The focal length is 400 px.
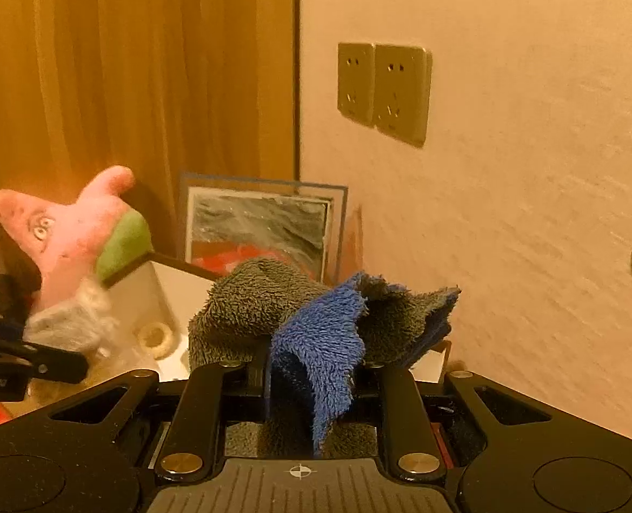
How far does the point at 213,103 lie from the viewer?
533 millimetres

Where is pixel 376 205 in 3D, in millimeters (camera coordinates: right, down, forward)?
(67, -56, 441)

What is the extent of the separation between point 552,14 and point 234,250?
0.418m

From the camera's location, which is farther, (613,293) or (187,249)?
(187,249)

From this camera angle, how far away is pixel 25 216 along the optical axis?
0.442 meters

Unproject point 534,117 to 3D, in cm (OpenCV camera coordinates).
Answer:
(14.1, -8.8, 22.2)

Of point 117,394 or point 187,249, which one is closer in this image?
point 117,394

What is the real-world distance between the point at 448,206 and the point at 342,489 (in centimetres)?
30.3

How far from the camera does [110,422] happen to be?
6.5 centimetres

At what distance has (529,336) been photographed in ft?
0.853

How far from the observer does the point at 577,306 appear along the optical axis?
0.215m

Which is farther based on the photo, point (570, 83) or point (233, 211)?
point (233, 211)

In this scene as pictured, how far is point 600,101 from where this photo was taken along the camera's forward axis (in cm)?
17.2

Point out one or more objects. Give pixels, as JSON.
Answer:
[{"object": "grey-and-blue towel", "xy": [317, 325]}]

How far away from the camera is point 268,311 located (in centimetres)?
12.7

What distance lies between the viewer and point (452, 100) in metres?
0.291

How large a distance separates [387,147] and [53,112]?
43.9 centimetres

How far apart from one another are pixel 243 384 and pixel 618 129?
220 mm
